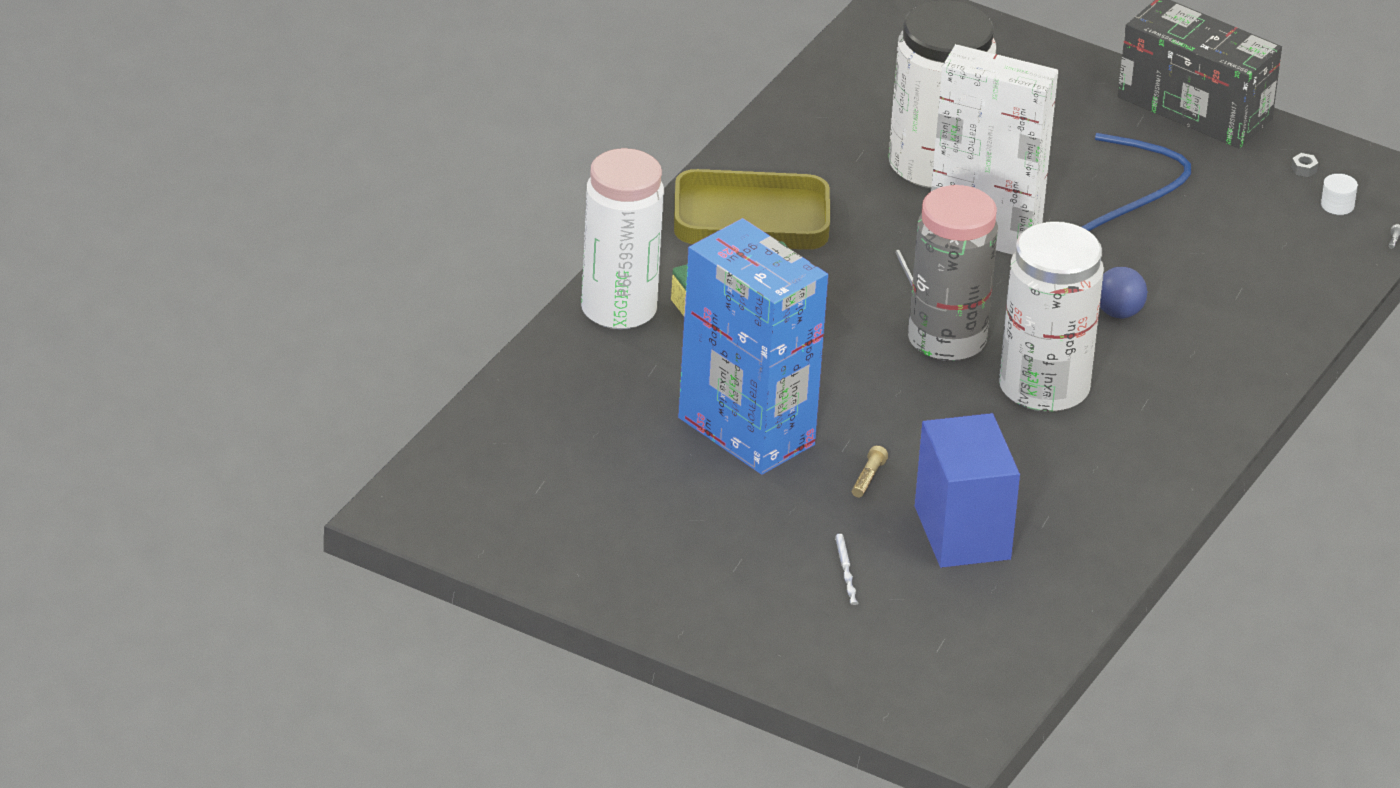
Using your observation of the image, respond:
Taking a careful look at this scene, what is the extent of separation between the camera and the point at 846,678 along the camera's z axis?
15.216 feet

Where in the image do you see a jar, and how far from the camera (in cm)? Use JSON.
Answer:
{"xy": [953, 273], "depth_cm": 489.8}

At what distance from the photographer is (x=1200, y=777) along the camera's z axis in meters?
5.944

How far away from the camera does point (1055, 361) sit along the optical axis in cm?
487.4

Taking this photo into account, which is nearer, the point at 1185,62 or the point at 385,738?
the point at 1185,62

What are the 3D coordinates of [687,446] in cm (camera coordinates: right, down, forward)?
(-1.0, 4.2, 485.4)

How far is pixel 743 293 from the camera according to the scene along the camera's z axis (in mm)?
4749

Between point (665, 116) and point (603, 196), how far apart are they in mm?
1897

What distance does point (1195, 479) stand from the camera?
15.923 feet

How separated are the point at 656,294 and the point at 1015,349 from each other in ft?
1.007

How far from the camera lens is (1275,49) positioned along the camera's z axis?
5.204 meters

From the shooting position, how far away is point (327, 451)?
20.609 ft

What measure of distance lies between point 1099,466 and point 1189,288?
0.853 feet

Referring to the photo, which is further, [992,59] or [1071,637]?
[992,59]

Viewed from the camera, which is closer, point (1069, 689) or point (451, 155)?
point (1069, 689)

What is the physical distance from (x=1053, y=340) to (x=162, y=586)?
1505 millimetres

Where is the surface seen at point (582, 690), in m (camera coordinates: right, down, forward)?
(-0.117, 0.294, 6.002)

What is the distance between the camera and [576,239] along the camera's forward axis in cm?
659.6
